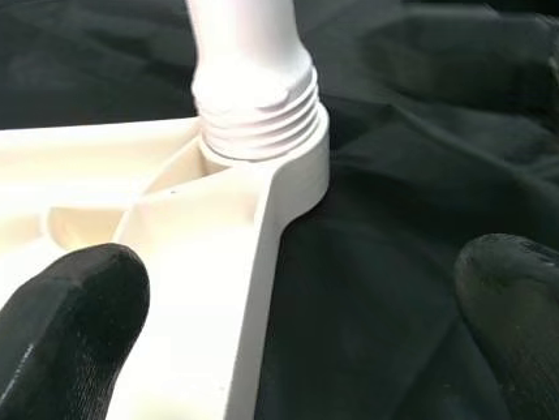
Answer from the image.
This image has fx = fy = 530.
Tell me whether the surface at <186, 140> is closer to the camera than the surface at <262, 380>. no
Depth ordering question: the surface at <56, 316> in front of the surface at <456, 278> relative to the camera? yes
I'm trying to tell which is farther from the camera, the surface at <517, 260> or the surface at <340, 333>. the surface at <340, 333>
